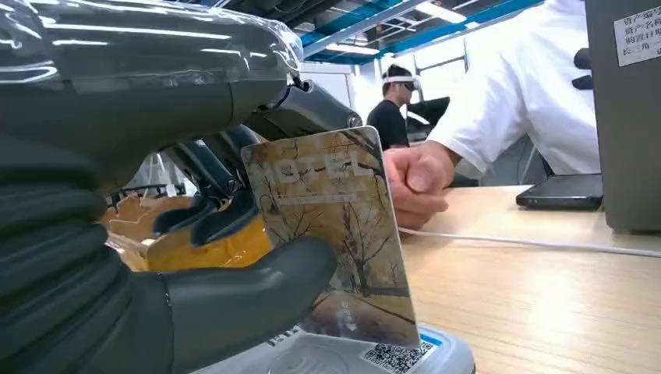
Input: How far back from the lens is point (601,59) in inches? A rough figure will do.
Output: 9
Input: What is the distance between the camera and point (634,18) in inches? A rough figure will do.
Output: 8
Input: I'd like the distance from the camera to point (623,22). I need it in inches. A rough figure will do.
Output: 8
Input: distance from point (601,59) to point (634,18) in inches? A rough figure will do.
Output: 1
